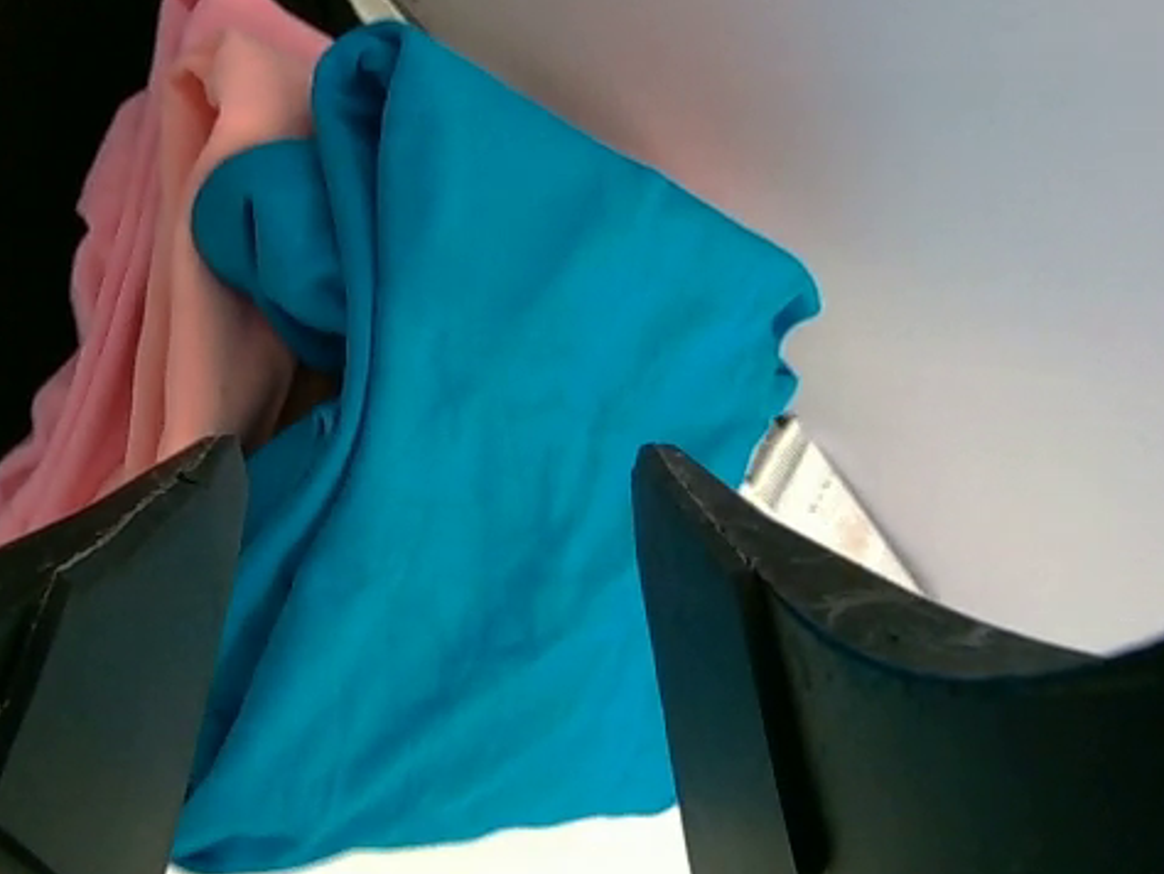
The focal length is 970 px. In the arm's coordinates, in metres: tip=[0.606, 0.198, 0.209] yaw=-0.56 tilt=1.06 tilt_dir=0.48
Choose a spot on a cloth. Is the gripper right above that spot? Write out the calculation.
Cloth: at (534, 310)
Where the gripper would land: (219, 426)
Offset right in the image: about 0.065 m
Offset up in the image: about 0.024 m
Image right, in the arm's axes = (cos(yaw), sin(yaw)) = (cos(-0.56), sin(-0.56)) = (0.847, -0.531)
Image up, in the arm's axes = (-sin(yaw), cos(yaw)) = (0.531, 0.847)
Move = offset right * image right + offset up * image up = 0.065 * (0.847, -0.531) + 0.024 * (0.531, 0.847) = (0.068, -0.014) m
Goal = tip + move = (0.606, 0.198) + (0.068, -0.014) = (0.674, 0.184) m
Distance to move = sqrt(0.068^2 + (-0.014)^2) = 0.069 m
Lined up (within 0.02 m)? 0.069 >= 0.02, so no
